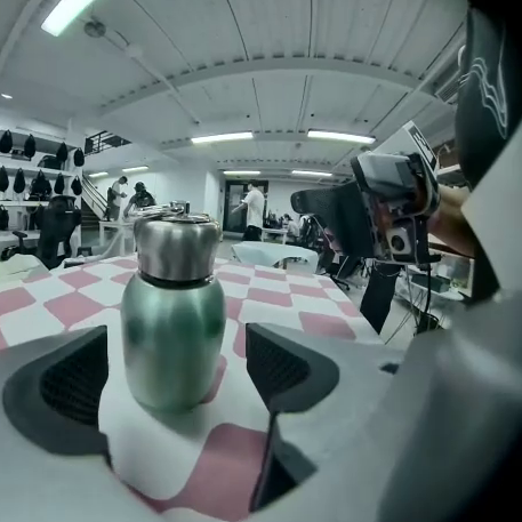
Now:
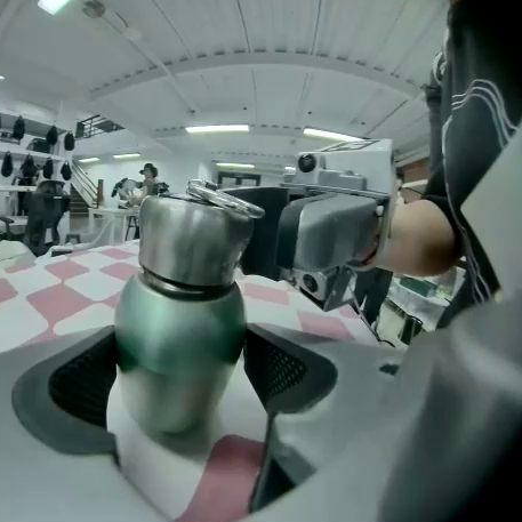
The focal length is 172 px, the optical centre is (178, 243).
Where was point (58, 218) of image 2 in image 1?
[70, 232]
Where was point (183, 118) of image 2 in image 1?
[188, 129]
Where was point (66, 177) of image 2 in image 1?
[77, 192]
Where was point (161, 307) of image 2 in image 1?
[154, 297]
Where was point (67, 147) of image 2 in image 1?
[77, 163]
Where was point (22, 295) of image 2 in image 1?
[39, 302]
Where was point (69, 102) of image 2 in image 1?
[77, 119]
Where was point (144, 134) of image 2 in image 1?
[151, 147]
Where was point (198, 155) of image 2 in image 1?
[204, 165]
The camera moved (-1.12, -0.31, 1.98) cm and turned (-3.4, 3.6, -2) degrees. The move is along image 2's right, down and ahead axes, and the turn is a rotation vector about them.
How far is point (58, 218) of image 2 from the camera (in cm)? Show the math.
In image 1: (70, 232)
Lens distortion: too large to triangulate
Estimated depth ~ 161.8 cm
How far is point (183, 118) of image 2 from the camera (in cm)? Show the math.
In image 1: (188, 129)
Lens distortion: too large to triangulate
Estimated depth ~ 328.9 cm
